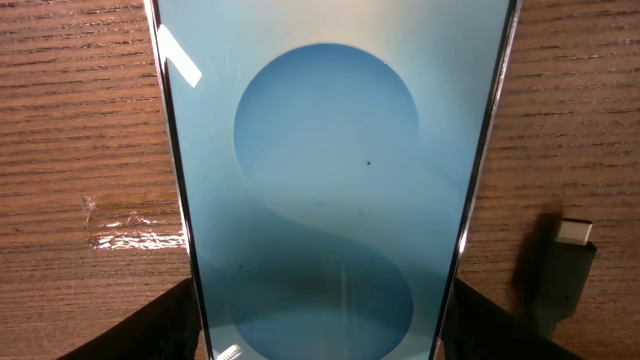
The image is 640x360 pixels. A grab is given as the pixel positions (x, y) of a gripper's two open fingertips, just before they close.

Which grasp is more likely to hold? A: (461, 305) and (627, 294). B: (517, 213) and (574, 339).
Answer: A

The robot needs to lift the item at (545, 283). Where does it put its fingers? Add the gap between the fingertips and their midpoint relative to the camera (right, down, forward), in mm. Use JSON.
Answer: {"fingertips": [[490, 266], [608, 271]], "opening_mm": 34, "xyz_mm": [66, 25, 92]}

